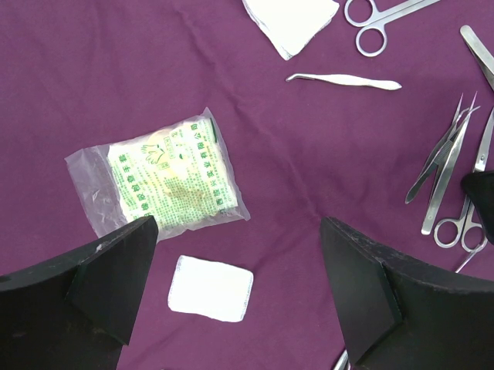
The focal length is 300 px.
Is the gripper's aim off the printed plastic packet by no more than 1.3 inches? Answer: no
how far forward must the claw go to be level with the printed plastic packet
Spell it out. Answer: three inches
